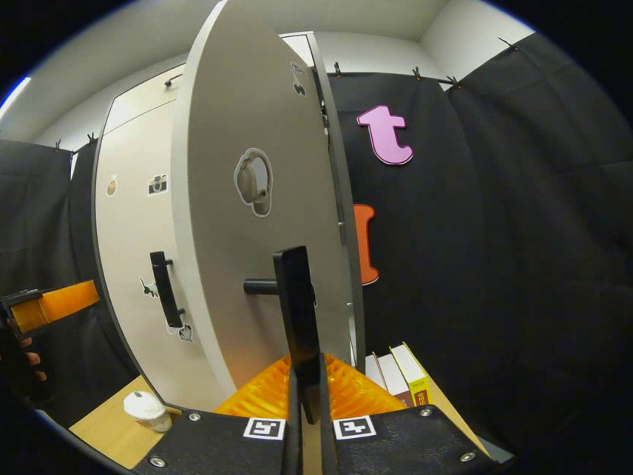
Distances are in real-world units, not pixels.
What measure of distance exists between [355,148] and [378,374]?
30.6 cm

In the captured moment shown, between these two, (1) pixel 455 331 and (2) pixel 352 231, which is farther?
(1) pixel 455 331

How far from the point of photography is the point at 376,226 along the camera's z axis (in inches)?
12.24

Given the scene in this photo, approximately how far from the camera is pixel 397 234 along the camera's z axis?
12.22 inches

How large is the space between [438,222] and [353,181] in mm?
138

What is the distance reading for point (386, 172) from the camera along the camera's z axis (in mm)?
308

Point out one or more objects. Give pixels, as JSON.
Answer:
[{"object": "lid", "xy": [147, 411]}]

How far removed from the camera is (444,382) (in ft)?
0.98

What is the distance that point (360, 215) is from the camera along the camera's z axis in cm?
30.6

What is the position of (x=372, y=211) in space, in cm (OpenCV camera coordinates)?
(7.5, -3.9, 30.8)

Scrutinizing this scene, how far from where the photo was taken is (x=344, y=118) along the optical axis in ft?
1.01

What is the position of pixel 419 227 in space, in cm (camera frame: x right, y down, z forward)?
(14.5, -1.7, 30.9)

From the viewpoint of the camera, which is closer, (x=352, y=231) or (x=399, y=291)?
(x=352, y=231)

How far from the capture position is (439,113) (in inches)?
12.39

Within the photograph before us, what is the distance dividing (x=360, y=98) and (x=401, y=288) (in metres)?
0.34

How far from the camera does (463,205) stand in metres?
0.30

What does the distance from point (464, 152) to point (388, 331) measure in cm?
34.0
